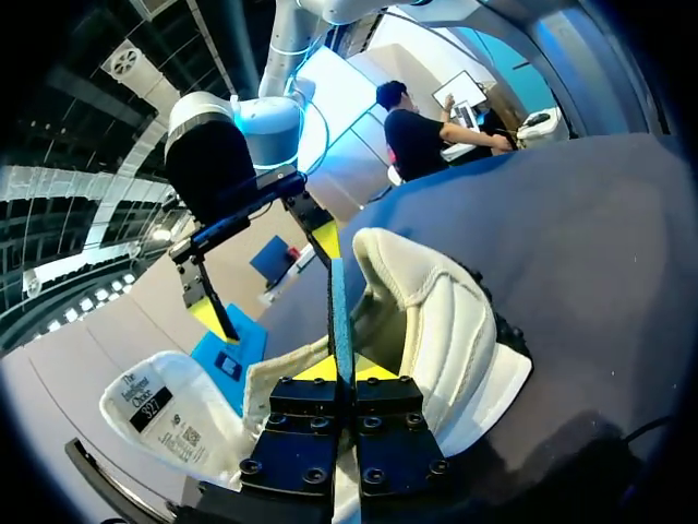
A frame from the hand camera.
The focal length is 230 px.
Report the depth value at the point at 445,248. In mm, please.
280
How much extra distance from the camera does the point at 485,262 have compared with the point at 464,377? In mm, please.
116
Give me the depth of the point at 536,207. In mm, please.
183
Which one is deeper in the image, the point at 231,129 or the point at 434,140?
point at 434,140
